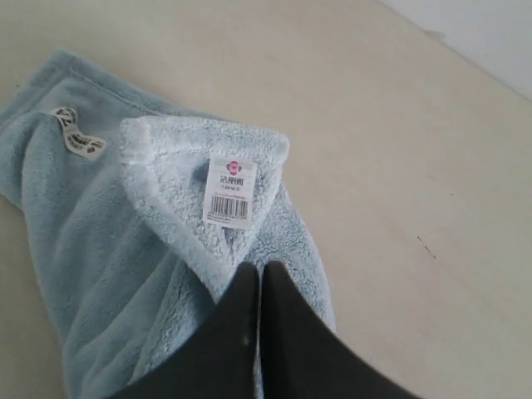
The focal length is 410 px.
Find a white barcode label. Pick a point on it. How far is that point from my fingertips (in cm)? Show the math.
Where the fingertips would meet: at (262, 291), depth ≈ 12.0 cm
White barcode label: at (229, 194), depth ≈ 25.1 cm
Forward = object depth − fingertip depth = 25.1 − 12.0 = 13.1 cm
Right of the fingertips ≈ -2.1 cm
Down from the fingertips ≈ -2.5 cm
Total distance = √(forward² + right² + down²) = √(13.1² + (-2.1)² + (-2.5)²) = 13.5 cm
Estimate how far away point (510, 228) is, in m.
0.37
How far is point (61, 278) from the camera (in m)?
0.27
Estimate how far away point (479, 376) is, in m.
0.30
